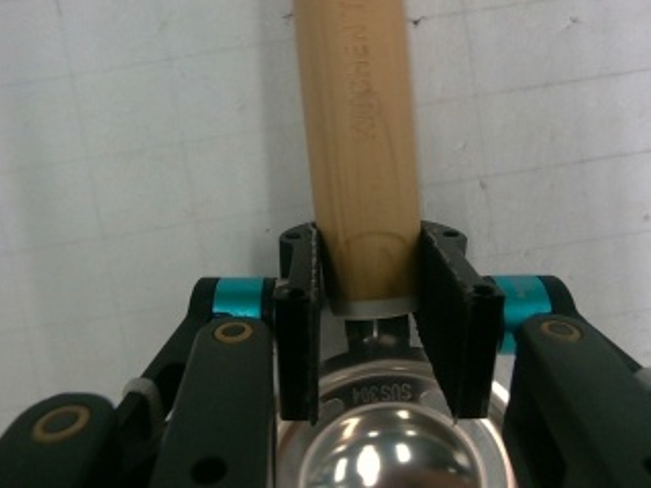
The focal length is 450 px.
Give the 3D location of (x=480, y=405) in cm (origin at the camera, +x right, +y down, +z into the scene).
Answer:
(2.5, 2.6, 7.1)

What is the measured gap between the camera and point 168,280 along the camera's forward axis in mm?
109

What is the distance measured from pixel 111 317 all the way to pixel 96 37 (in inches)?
2.64

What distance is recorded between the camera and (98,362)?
110 mm

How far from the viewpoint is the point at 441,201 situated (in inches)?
4.23

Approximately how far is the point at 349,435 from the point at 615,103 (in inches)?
3.85

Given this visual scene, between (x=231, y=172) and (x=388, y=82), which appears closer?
(x=388, y=82)

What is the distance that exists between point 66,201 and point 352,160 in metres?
0.073

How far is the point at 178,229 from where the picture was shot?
10.7cm

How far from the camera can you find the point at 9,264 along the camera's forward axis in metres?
0.108

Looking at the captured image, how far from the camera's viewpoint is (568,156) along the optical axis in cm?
10.7

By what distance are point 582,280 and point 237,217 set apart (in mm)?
86

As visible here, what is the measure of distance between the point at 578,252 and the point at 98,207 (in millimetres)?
118

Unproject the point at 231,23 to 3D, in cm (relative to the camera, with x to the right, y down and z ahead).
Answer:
(-2.2, -5.2, 10.3)

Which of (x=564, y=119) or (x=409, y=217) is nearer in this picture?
(x=409, y=217)

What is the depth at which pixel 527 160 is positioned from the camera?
107mm

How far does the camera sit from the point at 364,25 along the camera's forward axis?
3.09 inches

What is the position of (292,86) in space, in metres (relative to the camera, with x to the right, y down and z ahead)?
(-0.008, -0.037, 0.105)

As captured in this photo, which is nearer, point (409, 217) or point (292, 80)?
point (409, 217)

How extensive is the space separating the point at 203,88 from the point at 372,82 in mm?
46

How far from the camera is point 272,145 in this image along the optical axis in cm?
10.6
